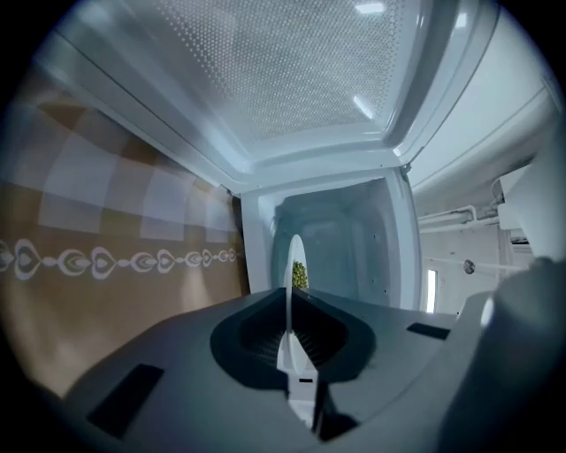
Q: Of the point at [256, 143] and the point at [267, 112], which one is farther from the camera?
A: The point at [256, 143] is deeper.
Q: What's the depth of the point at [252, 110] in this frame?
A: Estimated at 3.0 inches.
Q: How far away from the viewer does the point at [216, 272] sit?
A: I'd estimate 5.6 inches.
